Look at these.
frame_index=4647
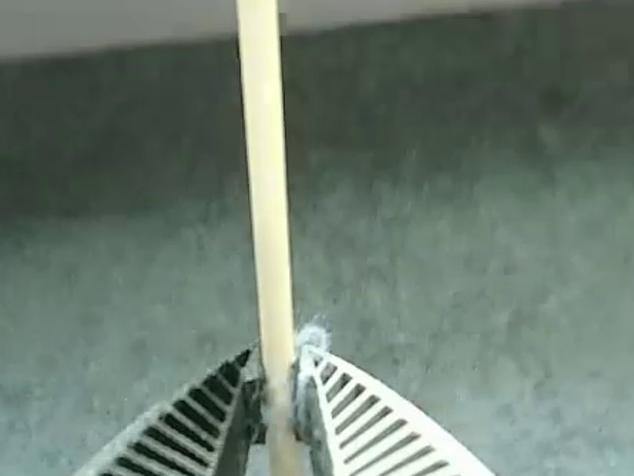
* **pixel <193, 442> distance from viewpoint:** 104 mm
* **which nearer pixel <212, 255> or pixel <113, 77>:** pixel <212, 255>
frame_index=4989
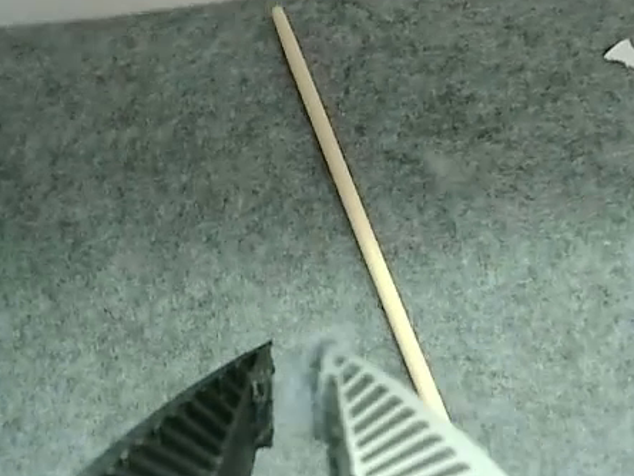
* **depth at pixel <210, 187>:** 150 mm
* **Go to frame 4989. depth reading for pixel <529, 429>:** 130 mm
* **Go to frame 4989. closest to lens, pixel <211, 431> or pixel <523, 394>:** pixel <211, 431>
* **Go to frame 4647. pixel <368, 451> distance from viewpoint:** 102 mm
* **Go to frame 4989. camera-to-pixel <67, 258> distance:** 149 mm
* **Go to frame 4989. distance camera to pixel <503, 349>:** 135 mm
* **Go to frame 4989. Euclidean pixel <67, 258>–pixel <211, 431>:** 65 mm
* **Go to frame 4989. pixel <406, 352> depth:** 135 mm
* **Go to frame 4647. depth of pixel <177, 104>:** 384 mm
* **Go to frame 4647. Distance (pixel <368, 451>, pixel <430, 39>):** 305 mm
